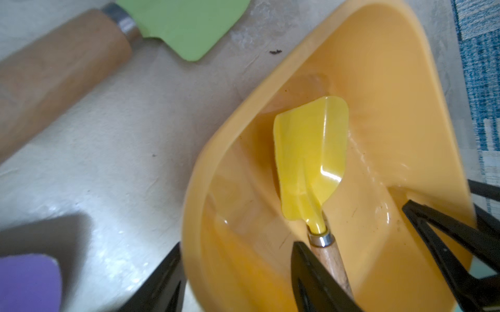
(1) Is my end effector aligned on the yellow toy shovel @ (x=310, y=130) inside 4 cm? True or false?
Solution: False
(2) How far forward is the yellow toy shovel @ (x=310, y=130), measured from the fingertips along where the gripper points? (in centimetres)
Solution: 5.4 cm
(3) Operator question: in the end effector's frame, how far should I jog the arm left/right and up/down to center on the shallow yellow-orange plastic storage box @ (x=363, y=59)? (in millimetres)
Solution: Right by 81 mm, up by 87 mm
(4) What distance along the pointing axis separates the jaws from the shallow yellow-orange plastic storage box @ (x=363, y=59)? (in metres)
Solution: 0.067 m
